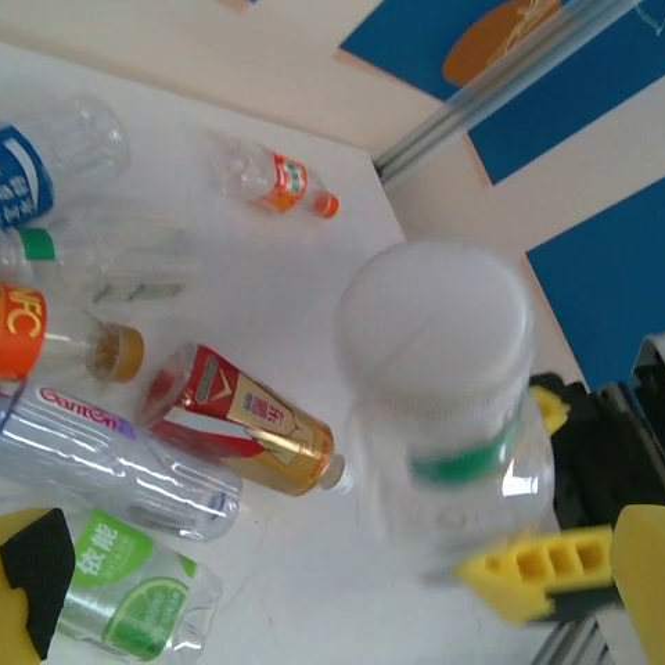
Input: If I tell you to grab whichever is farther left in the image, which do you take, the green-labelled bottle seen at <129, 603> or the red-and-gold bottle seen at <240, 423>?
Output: The green-labelled bottle.
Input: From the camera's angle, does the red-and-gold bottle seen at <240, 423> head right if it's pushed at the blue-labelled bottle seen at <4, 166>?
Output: No.
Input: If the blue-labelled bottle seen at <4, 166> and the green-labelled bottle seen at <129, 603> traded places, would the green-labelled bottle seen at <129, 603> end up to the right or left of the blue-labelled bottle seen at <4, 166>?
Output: Left.
